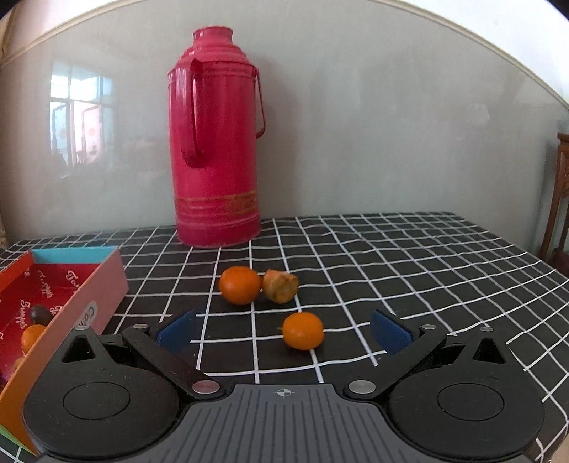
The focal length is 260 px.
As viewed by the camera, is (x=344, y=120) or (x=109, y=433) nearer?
(x=109, y=433)

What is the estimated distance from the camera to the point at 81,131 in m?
0.41

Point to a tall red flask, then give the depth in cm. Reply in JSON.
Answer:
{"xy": [216, 142], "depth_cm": 34.4}

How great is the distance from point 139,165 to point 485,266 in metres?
0.65

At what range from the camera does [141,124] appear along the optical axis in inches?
17.18

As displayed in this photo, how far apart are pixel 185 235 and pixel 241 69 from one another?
10.63 inches

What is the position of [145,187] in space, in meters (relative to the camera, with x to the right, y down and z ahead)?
(-0.280, -0.119, 0.484)

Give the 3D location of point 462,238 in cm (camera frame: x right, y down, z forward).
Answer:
(34.1, -1.4, 42.3)

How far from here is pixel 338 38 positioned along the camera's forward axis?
1.390ft

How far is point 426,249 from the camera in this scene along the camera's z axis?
383 millimetres

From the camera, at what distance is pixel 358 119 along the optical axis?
0.50m

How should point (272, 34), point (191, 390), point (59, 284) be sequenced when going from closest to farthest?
point (191, 390) → point (59, 284) → point (272, 34)

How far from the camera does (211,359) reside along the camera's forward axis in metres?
0.20

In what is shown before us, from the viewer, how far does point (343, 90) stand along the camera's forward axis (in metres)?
0.47

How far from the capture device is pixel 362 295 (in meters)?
0.28

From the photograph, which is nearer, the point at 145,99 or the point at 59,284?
the point at 59,284

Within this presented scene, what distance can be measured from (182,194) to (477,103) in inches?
30.02

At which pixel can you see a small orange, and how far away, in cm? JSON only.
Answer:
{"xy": [303, 330], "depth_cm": 19.9}

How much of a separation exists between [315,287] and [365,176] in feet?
1.13
